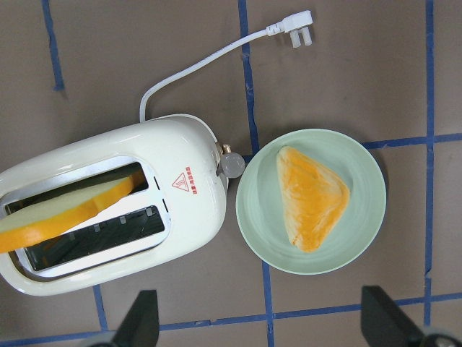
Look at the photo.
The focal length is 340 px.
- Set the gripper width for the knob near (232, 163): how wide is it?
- That'd be about 2.4 centimetres.
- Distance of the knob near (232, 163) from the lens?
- I'd estimate 31.0 centimetres.
